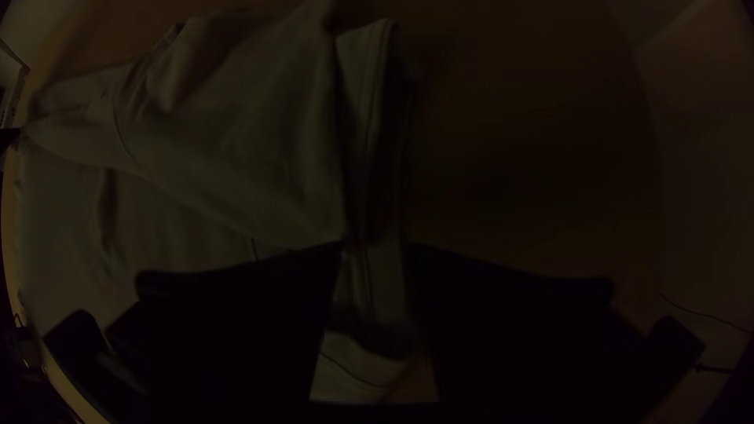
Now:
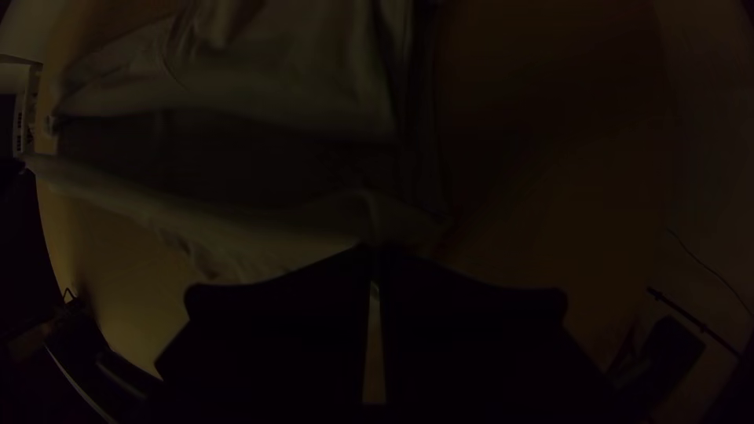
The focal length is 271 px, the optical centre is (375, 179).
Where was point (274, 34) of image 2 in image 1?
[221, 109]
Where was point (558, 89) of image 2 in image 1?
[550, 183]
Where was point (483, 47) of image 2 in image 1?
[466, 139]
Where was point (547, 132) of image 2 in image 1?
[537, 234]
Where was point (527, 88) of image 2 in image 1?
[515, 185]
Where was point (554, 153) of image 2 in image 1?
[545, 257]
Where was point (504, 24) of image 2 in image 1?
[491, 110]
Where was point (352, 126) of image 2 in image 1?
[299, 239]
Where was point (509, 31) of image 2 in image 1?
[496, 118]
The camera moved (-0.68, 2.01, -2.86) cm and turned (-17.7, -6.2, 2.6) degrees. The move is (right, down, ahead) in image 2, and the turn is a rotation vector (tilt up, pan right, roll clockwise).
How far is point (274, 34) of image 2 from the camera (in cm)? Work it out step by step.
Match in image 1: (221, 109)
Lens distortion: too large to triangulate
Depth ≈ 13.7 cm
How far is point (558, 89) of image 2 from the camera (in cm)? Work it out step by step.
Match in image 1: (550, 183)
Lens distortion: too large to triangulate
Depth ≈ 16.2 cm
